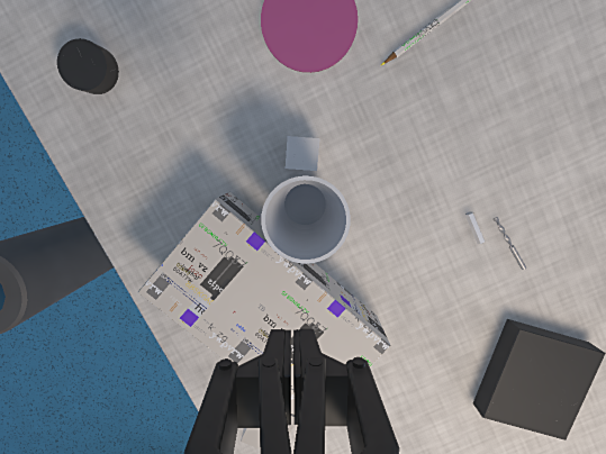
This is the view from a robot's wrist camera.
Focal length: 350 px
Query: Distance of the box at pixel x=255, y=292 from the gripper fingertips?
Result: Approx. 6.0 inches.
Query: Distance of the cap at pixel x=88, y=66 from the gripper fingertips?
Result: Approx. 12.1 inches.
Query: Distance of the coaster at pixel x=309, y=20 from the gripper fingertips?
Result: Approx. 11.3 inches.
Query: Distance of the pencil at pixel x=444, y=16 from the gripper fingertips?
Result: Approx. 12.4 inches.
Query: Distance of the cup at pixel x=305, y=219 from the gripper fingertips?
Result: Approx. 8.0 inches.
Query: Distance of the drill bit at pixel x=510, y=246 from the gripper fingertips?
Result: Approx. 11.5 inches.
